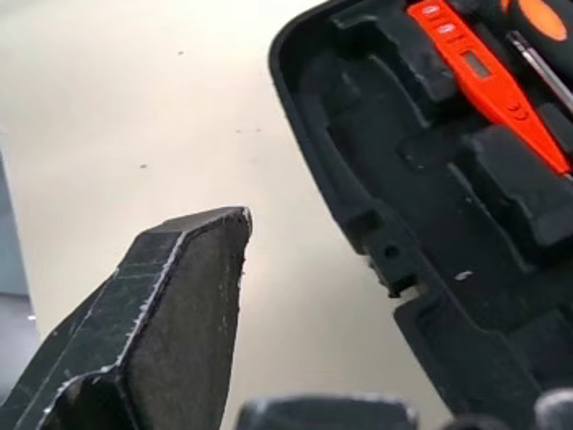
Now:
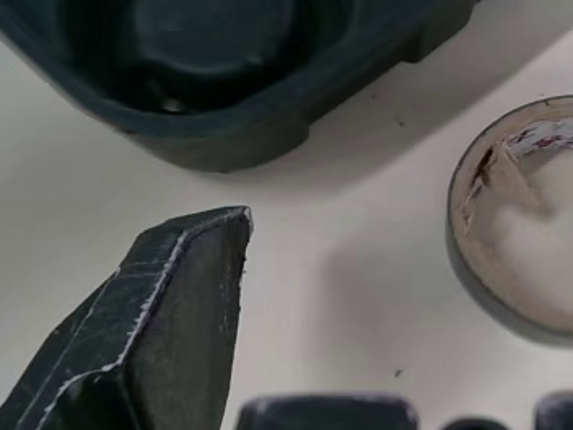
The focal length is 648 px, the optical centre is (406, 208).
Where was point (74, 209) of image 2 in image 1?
out of view
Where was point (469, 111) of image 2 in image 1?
out of view
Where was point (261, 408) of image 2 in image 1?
on the gripper
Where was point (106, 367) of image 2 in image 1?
on the gripper
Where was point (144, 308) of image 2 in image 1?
on the gripper
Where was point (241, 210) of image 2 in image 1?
on the gripper
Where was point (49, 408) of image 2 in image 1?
on the gripper
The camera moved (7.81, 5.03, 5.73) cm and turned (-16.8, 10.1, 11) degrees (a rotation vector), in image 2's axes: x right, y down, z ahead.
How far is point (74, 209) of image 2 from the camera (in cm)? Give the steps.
Same point in image 1: out of view, so can't triangulate
Depth by eye ≈ 13.2 cm
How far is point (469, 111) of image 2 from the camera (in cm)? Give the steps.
Same point in image 1: out of view, so can't triangulate
Depth by eye ≈ 13.6 cm
